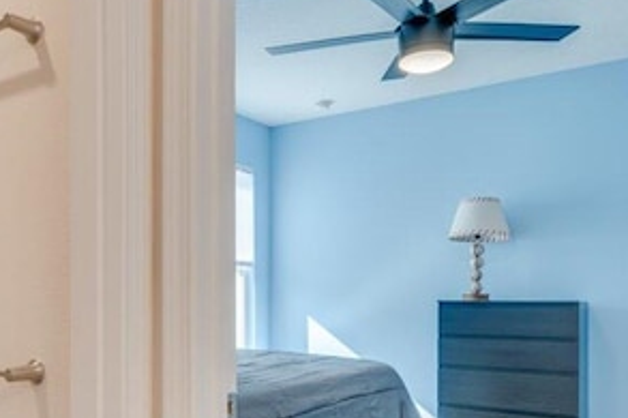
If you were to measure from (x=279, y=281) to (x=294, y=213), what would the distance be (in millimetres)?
548

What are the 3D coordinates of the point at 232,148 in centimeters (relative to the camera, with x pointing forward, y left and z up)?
(108, 14, 10)

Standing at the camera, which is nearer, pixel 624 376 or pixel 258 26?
pixel 258 26

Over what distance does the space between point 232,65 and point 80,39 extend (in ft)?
0.91

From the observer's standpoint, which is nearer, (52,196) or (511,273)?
(52,196)

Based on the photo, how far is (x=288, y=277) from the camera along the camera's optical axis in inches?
195

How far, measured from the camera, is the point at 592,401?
3913mm

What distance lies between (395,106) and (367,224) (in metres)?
0.82

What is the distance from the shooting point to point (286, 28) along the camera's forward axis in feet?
10.8

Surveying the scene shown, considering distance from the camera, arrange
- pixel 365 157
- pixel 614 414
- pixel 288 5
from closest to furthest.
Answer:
pixel 288 5 → pixel 614 414 → pixel 365 157

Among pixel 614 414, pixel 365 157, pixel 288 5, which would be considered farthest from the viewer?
pixel 365 157

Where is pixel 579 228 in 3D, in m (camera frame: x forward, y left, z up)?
(4.07, -1.46, -0.14)

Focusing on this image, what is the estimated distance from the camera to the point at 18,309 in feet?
3.91

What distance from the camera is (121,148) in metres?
1.04

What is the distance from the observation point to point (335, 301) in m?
4.74

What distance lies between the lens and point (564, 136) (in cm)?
417

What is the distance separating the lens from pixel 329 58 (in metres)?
3.71

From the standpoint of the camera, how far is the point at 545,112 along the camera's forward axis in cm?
422

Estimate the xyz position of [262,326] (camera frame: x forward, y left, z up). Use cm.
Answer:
(492, 42, -93)

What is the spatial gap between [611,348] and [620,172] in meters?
0.98

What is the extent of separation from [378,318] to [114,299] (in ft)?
12.1

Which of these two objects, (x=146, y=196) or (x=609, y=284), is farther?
(x=609, y=284)

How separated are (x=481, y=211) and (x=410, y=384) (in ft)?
4.18
